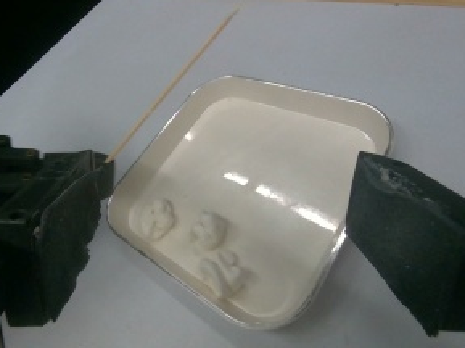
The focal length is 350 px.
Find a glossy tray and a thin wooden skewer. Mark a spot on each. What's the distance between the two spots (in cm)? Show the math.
Glossy tray: pixel (227, 207), depth: about 22.9 cm
Thin wooden skewer: pixel (224, 23), depth: about 36.2 cm
Offset in the image plane: about 17.1 cm
Depth offset = 36.2 - 22.9 = 13.3 cm
Distance = sqrt(offset in the image plane^2 + depth offset^2) = sqrt(17.1^2 + 13.3^2) = 21.7 cm
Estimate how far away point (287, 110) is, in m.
0.26
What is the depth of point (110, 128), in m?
0.33
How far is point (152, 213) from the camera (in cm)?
24.9
